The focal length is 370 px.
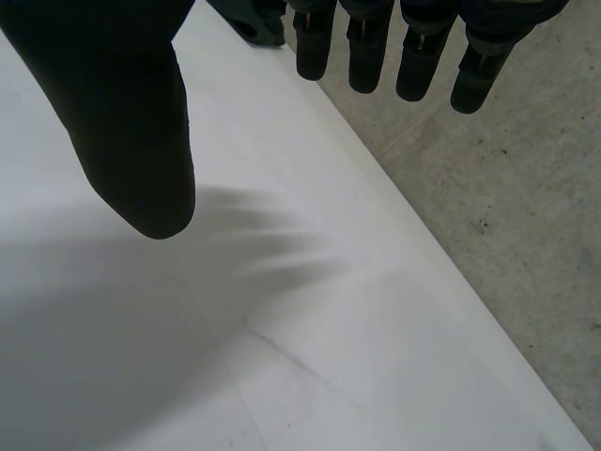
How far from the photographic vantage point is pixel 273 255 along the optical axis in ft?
0.771

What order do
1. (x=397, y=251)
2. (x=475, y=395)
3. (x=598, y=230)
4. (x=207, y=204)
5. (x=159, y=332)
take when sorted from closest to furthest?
(x=159, y=332), (x=207, y=204), (x=475, y=395), (x=397, y=251), (x=598, y=230)

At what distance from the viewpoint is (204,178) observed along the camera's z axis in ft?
0.765

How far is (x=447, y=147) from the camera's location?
62.4 centimetres

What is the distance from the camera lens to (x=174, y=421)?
12.7cm

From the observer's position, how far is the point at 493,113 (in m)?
0.586

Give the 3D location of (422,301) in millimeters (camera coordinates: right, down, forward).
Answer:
(128, 80, 378)

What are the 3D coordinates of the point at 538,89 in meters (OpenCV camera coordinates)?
(0.364, -0.200, 0.553)

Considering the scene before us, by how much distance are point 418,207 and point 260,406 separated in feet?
1.822

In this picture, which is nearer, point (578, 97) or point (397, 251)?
point (397, 251)

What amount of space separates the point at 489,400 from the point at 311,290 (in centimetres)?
23.2

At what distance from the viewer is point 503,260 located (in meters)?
0.581

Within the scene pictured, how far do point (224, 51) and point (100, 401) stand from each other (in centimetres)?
40.0

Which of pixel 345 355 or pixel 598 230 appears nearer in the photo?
pixel 345 355

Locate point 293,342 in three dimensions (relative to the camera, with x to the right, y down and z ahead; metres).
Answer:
(-0.002, 0.064, 0.197)

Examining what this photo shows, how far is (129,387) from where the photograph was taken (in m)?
0.124

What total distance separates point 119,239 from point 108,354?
0.170ft

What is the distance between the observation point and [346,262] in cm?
30.3

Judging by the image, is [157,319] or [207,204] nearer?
[157,319]

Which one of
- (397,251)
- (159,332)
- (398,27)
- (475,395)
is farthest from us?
(398,27)

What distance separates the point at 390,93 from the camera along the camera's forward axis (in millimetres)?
675

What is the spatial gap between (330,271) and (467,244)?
422 millimetres

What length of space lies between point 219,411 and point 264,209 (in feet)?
0.475
